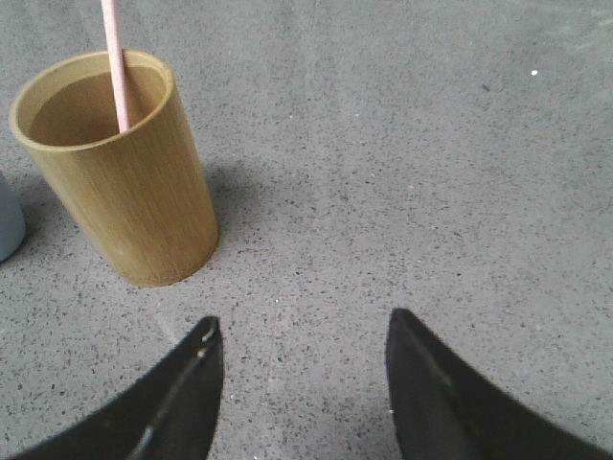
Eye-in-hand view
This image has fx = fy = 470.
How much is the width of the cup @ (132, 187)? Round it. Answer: 8 centimetres
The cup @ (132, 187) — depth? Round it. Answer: 24 centimetres
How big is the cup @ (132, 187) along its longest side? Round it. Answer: 15 centimetres
